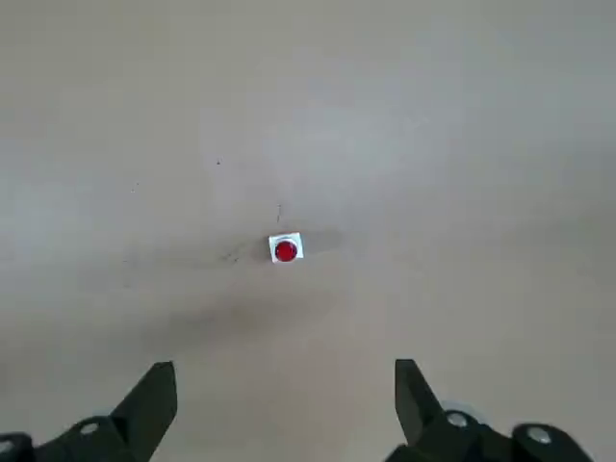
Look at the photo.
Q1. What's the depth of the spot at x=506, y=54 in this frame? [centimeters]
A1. 47.8 cm

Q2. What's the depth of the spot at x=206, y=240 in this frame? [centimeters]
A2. 48.5 cm

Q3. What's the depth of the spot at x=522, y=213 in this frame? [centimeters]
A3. 50.1 cm

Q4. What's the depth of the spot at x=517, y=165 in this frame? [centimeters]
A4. 49.4 cm

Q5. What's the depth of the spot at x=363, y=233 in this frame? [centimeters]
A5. 49.4 cm

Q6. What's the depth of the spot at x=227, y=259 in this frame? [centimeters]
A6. 48.9 cm

